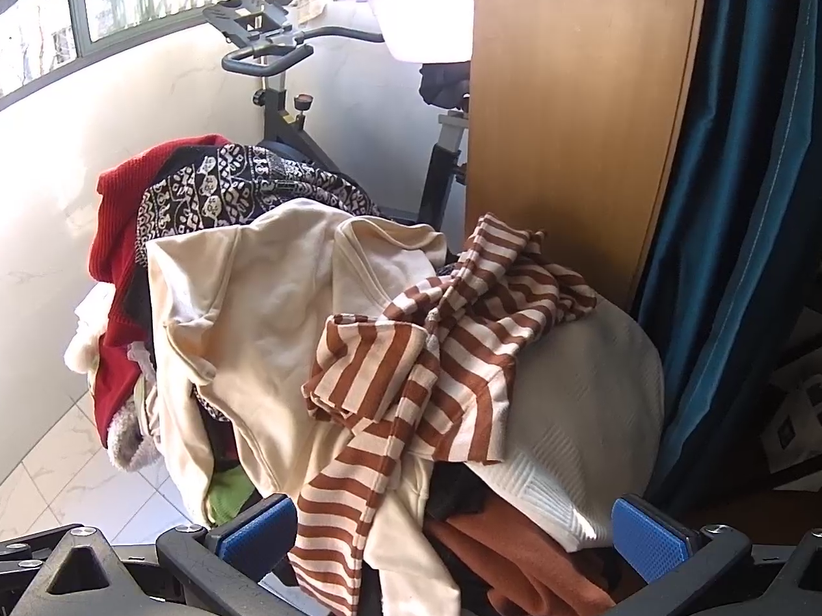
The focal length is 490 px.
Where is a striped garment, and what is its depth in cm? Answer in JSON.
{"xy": [421, 377], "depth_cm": 45.1}
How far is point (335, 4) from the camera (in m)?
1.203
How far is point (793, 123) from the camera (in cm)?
28.0
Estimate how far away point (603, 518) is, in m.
0.499
